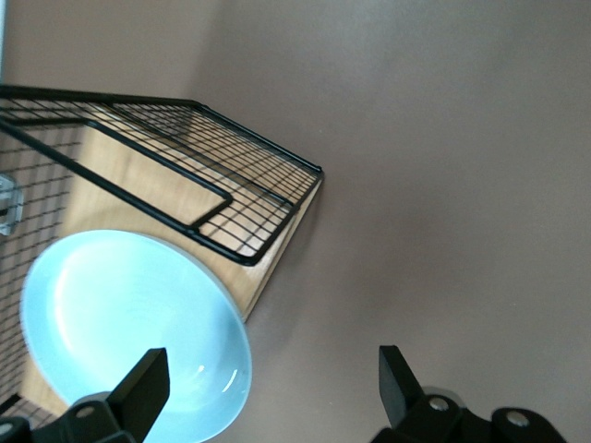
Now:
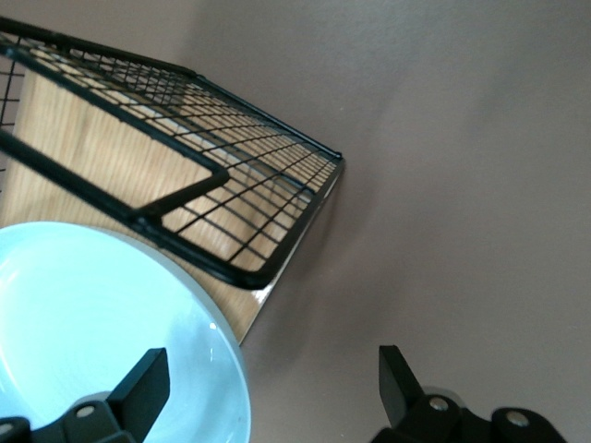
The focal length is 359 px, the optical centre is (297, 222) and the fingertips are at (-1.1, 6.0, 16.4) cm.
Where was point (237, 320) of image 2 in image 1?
[240, 298]
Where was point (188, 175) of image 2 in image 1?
[203, 196]
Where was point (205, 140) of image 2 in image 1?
[215, 171]
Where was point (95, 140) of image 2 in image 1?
[136, 171]
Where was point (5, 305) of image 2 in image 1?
[65, 292]
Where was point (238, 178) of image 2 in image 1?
[239, 199]
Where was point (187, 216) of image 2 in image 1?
[212, 227]
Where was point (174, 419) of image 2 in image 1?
[195, 377]
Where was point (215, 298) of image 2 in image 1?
[223, 282]
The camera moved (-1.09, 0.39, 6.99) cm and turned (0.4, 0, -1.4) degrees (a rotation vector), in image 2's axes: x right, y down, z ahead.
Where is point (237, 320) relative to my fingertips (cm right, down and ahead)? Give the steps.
Match in image 1: (240, 298)
Lens distortion: small
Without the rotation = (240, 298) rotated by (-0.4, 0, 1.4) degrees = (238, 299)
Shift in y = 299 − 320 = -21 px
Pixels from centre = 299 − 222 = 77 px
Depth = (focal length × move down − pixels from centre × move ahead) / shift = (359 × 0.39 − 77 × 6.99) / (-21) = (140.01 − 538.23) / (-21) = -398.22 / (-21) = 19.0 cm
Right of the camera = (x − centre x) × depth / focal length = (237 − 297) × 19.0 / 359 = -3.2 cm
Down from the camera = (y − centre y) × depth / focal length = (320 − 222) × 19.0 / 359 = 5.2 cm
From the fingertips = (right, down, depth) − fingertips = (-3.2, 5.2, 19.0) − (-1.1, 6.0, 16.4) = (-2.1, -0.8, 2.6) cm
Would the fingertips close on that exact spot? no
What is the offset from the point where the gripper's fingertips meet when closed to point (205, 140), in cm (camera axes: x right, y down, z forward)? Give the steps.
Match in image 1: (215, 171)
Lens distortion: small
Without the rotation = (215, 171) rotated by (-0.4, 0, 1.4) degrees = (216, 172)
Shift in y = 172 − 140 = 32 px
Pixels from centre = 172 − 222 = -50 px
Depth = (focal length × move down − pixels from centre × move ahead) / shift = (359 × 0.39 − (-50) × 6.99) / 32 = (140.01 − (-349.5)) / 32 = 489.51 / 32 = 15.3 cm
Right of the camera = (x − centre x) × depth / focal length = (205 − 297) × 15.3 / 359 = -3.9 cm
Down from the camera = (y − centre y) × depth / focal length = (140 − 222) × 15.3 / 359 = -3.5 cm
From the fingertips = (right, down, depth) − fingertips = (-3.9, -3.5, 15.3) − (-1.1, 6.0, 16.4) = (-2.8, -9.5, -1.1) cm
Would the fingertips close on that exact spot? no
